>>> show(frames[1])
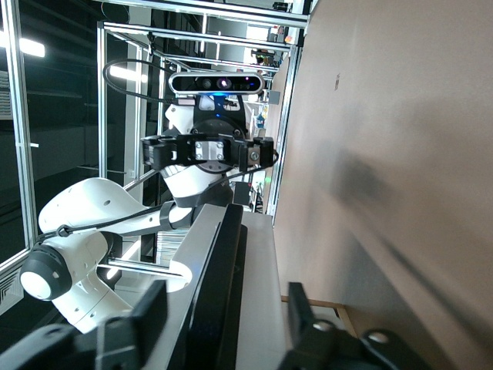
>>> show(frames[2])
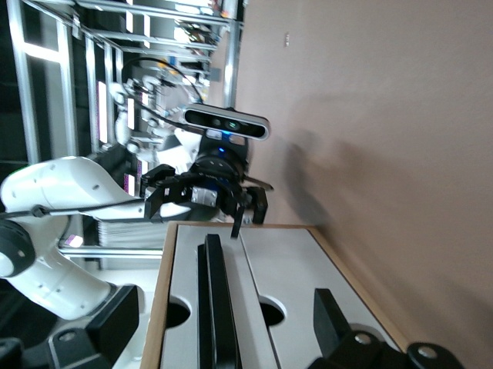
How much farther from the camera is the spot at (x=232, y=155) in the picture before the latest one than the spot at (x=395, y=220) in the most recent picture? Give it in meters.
0.047 m.
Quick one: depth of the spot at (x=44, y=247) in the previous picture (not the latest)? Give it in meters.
Approx. 0.520 m.
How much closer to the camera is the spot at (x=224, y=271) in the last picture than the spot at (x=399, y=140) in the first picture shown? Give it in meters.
0.040 m.
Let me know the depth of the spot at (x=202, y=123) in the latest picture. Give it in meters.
Approx. 0.351 m.
